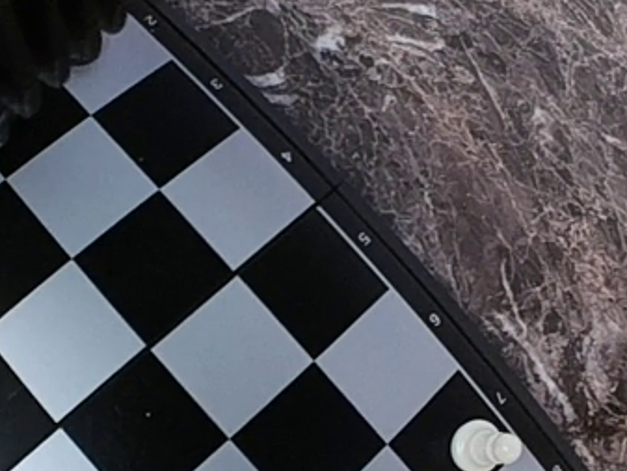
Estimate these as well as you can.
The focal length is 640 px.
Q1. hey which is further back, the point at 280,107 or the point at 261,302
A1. point at 280,107

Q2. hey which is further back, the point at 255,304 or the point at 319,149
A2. point at 319,149

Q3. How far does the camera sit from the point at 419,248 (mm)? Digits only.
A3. 211

